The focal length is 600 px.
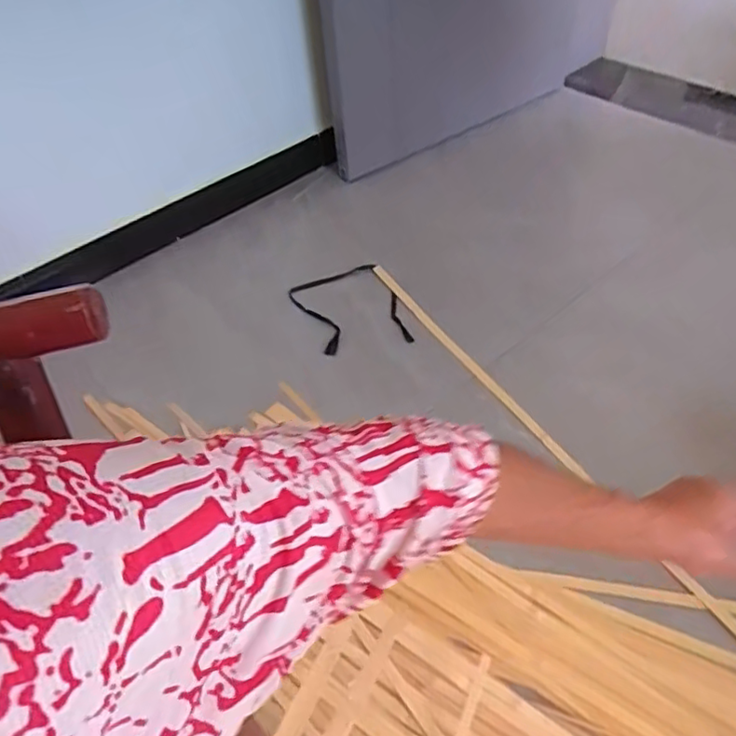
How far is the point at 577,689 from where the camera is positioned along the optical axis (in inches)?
29.96

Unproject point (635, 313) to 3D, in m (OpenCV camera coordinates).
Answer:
(0.539, -0.109, 1.224)

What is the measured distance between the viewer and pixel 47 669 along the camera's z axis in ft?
0.458

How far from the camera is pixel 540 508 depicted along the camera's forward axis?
0.390 metres

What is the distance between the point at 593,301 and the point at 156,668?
47.53 inches

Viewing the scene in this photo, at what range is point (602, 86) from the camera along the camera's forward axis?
1.855 m

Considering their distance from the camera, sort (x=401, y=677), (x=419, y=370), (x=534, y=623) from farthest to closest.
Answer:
(x=419, y=370), (x=534, y=623), (x=401, y=677)

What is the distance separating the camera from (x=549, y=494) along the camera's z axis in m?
0.390

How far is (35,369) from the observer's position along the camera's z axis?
13.79 inches

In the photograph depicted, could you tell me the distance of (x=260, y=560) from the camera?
0.742ft

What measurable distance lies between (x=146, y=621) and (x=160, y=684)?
29 mm

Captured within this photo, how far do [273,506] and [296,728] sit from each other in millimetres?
276

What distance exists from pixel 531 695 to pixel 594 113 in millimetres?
1762

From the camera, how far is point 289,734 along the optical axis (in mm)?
420

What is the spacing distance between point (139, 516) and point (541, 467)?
0.902ft

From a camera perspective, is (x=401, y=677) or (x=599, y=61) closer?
(x=401, y=677)

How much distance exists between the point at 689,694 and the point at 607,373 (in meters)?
0.582

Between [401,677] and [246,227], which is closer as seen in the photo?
[401,677]

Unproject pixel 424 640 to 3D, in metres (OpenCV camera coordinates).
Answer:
(0.073, 0.352, 0.776)

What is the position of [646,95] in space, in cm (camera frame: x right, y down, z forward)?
(82.1, -80.4, 180.4)

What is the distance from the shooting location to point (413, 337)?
48.25 inches

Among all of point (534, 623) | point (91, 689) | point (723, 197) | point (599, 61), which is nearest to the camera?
point (91, 689)

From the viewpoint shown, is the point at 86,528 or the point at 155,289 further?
the point at 155,289
